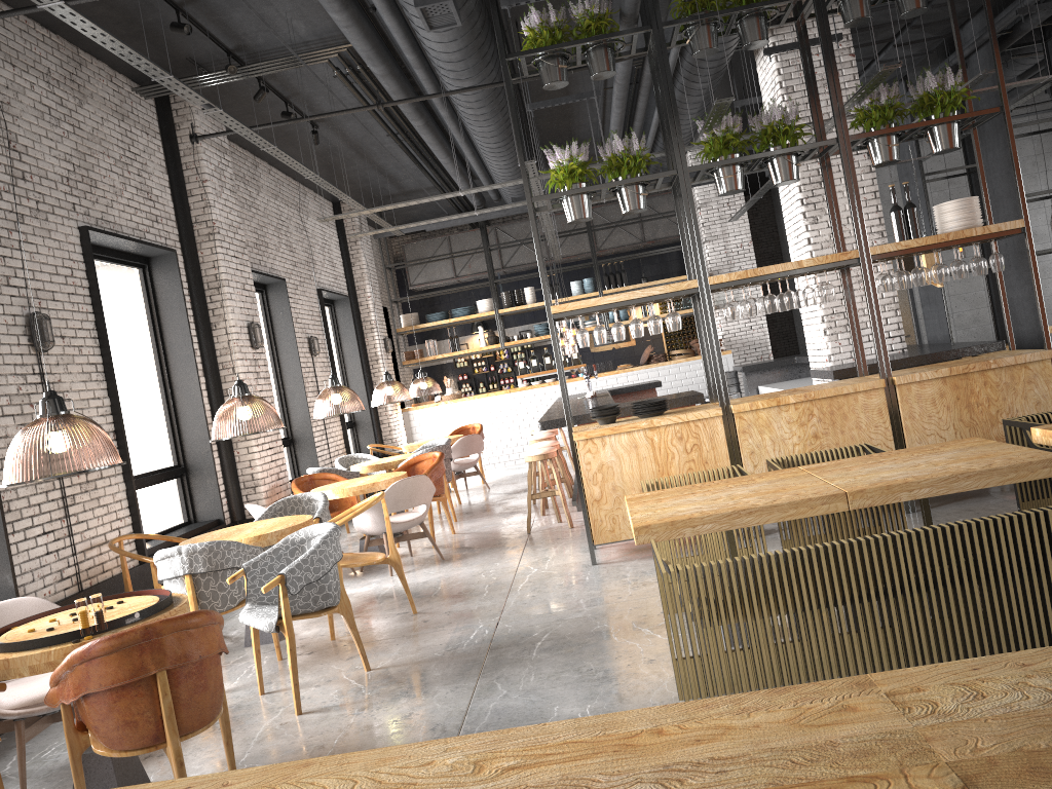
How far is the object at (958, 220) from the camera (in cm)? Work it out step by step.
Edge pixels: (935, 222), (982, 220)
Actual size ≈ 36.8 cm
Size in pixels = √((982 - 935)² + (222 - 220)²) = 47 px
Focal length ≈ 910 px
Distance = focal length · actual size / size in pixels = 910 · 36.8 / 47 = 712.5 cm
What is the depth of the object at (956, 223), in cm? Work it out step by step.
Edge pixels: (936, 225), (982, 223)
Actual size ≈ 36.7 cm
Size in pixels = √((982 - 936)² + (225 - 223)²) = 46 px
Distance = focal length · actual size / size in pixels = 910 · 36.7 / 46 = 726.0 cm
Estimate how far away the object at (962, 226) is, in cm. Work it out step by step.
Edge pixels: (936, 227), (983, 224)
Actual size ≈ 36.4 cm
Size in pixels = √((983 - 936)² + (227 - 224)²) = 47 px
Distance = focal length · actual size / size in pixels = 910 · 36.4 / 47 = 704.8 cm
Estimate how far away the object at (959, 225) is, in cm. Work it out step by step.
Edge pixels: (936, 228), (981, 220)
Actual size ≈ 35.9 cm
Size in pixels = √((981 - 936)² + (228 - 220)²) = 46 px
Distance = focal length · actual size / size in pixels = 910 · 35.9 / 46 = 710.2 cm
